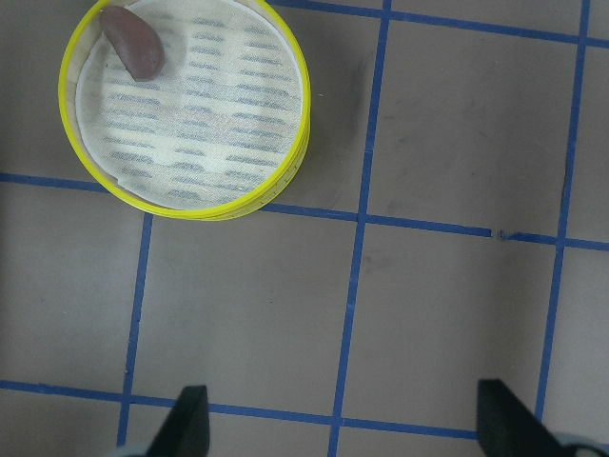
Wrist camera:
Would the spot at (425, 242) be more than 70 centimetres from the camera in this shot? No.
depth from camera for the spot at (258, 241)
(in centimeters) Roughly 50 centimetres.
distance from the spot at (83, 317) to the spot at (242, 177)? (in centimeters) Roughly 26 centimetres.
